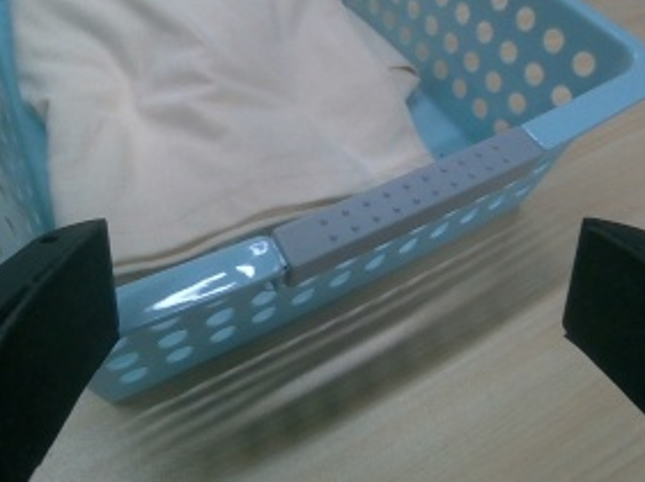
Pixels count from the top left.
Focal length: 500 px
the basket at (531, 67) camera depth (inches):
7.9
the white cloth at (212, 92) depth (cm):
21.8
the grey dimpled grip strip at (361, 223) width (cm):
1.3
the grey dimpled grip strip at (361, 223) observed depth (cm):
11.9
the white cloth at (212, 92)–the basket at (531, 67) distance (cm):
13.3
